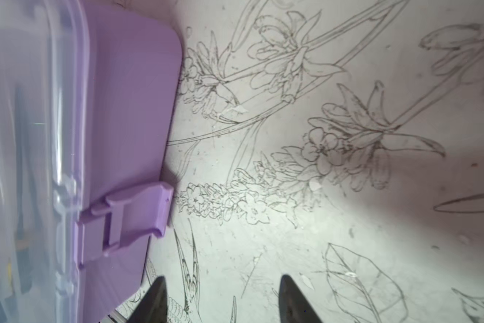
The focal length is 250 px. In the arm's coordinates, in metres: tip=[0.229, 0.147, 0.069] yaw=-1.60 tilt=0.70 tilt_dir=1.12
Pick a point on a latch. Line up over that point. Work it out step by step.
Latch: at (135, 216)
Where the gripper would land: (289, 226)
Gap right in the picture ≈ -0.104 m
Gap up in the picture ≈ -0.012 m, ignoring height (the point only appears above the landing spot because of the viewpoint)
Picture right, in the arm's axes = (cos(yaw), sin(yaw)) = (cos(-1.60), sin(-1.60)) = (-0.029, -1.000)
Picture up, in the arm's axes = (-sin(yaw), cos(yaw)) = (1.000, -0.029)
Move = gap right × picture right + gap up × picture up = -0.104 × (-0.029, -1.000) + (-0.012) × (1.000, -0.029) = (-0.009, 0.104) m
Target = tip + move = (0.229, 0.147) + (-0.009, 0.104) = (0.220, 0.251) m
Distance to move = √((-0.009)² + 0.104²) = 0.104 m
Lined up to begin with (within 0.02 m)? 0.104 ≥ 0.02, so no
